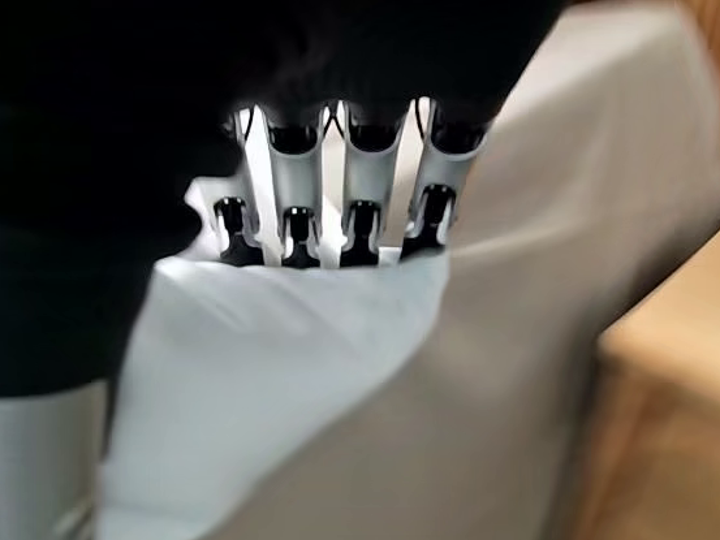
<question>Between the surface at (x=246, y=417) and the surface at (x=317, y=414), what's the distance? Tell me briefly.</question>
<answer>Somewhere around 1 inch.</answer>
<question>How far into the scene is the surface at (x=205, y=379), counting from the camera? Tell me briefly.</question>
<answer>Approximately 4 inches.</answer>
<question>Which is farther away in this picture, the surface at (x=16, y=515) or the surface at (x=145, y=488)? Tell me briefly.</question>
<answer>The surface at (x=145, y=488).</answer>
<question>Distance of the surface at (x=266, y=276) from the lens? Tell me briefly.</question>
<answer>4 inches, roughly.</answer>
